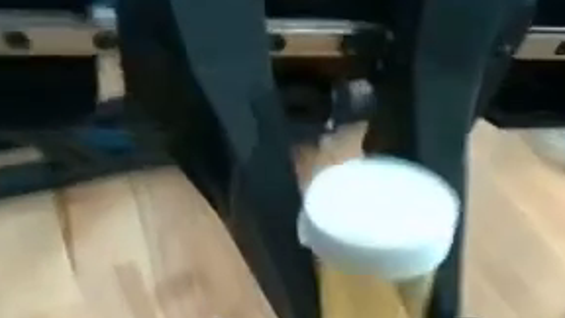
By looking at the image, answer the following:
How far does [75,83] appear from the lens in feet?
0.541

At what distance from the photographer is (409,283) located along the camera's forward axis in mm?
107

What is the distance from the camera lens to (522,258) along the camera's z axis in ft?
1.598

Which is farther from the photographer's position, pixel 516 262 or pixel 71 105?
pixel 516 262

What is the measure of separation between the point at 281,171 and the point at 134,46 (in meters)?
0.049

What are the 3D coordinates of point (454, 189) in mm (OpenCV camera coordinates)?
(36, 7, 133)

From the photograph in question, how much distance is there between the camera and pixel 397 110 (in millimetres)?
149

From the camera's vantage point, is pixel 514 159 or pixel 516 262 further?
pixel 514 159

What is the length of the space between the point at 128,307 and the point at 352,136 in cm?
25.0

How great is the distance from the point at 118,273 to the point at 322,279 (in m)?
0.349

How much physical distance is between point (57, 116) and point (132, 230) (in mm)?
307

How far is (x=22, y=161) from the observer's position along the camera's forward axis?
485 mm

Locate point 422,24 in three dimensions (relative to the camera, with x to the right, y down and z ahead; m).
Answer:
(0.032, -0.031, 0.151)

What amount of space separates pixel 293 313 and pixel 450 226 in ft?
0.119

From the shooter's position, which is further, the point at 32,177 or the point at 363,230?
the point at 32,177

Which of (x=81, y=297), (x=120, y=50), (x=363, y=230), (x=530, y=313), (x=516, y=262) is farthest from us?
(x=516, y=262)

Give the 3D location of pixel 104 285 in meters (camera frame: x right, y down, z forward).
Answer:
(-0.121, 0.087, 0.430)

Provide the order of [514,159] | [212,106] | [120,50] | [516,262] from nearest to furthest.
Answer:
[212,106]
[120,50]
[516,262]
[514,159]

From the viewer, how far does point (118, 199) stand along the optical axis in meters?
0.487

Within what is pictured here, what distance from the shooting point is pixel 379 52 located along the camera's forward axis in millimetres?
171

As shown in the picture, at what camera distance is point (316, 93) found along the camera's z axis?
18.2 centimetres

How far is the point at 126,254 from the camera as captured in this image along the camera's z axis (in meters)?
0.451

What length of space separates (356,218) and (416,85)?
1.83 inches
